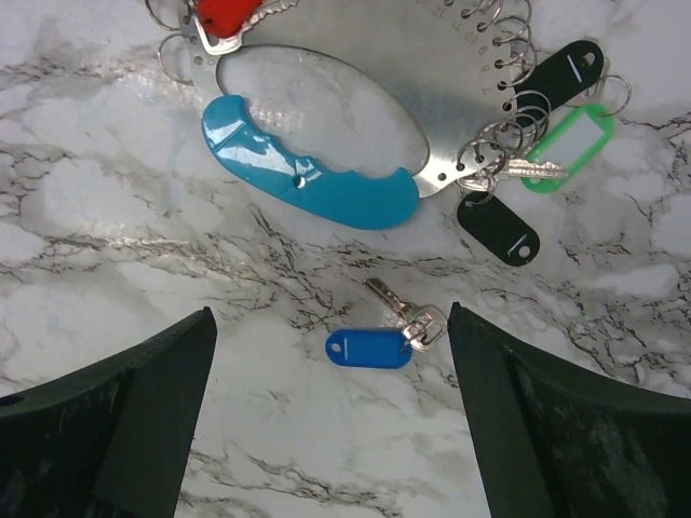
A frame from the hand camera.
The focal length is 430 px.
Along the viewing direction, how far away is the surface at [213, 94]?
Maybe 21.7 cm.
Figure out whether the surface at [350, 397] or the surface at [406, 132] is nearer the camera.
I'd say the surface at [406, 132].
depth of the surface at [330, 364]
I'd say 24.7 cm.
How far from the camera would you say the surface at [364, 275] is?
I'd estimate 23.2 cm.
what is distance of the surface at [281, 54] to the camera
21.0 cm.
